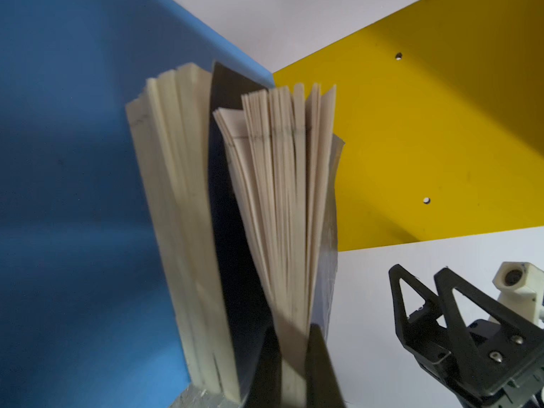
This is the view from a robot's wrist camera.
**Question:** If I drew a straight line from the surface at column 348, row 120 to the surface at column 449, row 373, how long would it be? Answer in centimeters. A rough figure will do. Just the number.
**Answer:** 24

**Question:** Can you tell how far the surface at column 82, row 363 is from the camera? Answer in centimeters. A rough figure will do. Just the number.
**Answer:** 9

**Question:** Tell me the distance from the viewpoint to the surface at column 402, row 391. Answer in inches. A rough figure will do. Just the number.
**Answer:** 22

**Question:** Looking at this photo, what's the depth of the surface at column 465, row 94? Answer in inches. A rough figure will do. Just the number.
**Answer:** 7

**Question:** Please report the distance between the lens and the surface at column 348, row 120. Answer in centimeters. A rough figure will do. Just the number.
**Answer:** 23

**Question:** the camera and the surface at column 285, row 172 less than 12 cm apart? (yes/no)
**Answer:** Yes.

